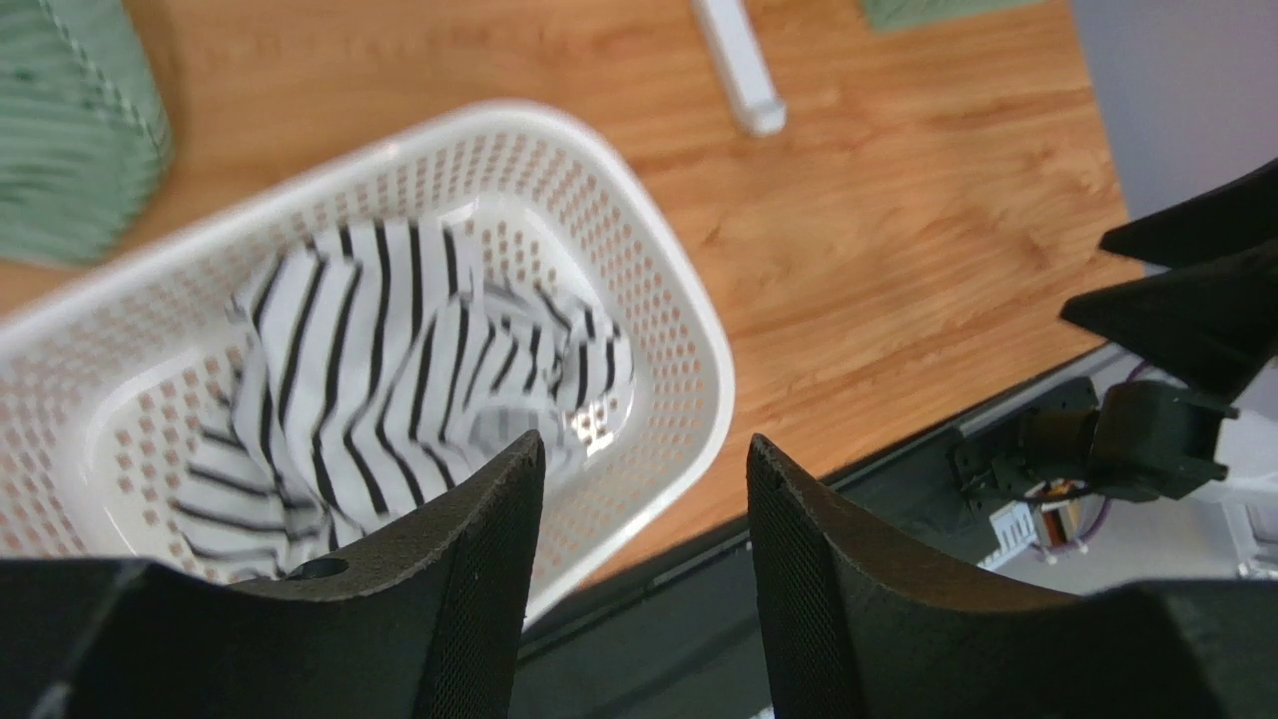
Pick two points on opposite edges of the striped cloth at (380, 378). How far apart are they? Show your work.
True size ≈ 24.6 cm
Edge pixels: (203, 435), (601, 309)
Apparent size = √((601 - 203)² + (435 - 309)²) = 417 px
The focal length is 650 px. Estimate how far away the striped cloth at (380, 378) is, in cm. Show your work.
Distance = focal length · true size / apparent size = 650 · 24.6 / 417 = 38.3 cm
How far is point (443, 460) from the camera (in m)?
0.40
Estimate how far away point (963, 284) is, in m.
0.59
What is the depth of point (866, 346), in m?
0.54
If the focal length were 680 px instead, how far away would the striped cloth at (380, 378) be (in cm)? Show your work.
Distance = focal length · true size / apparent size = 680 · 24.6 / 417 = 40.1 cm
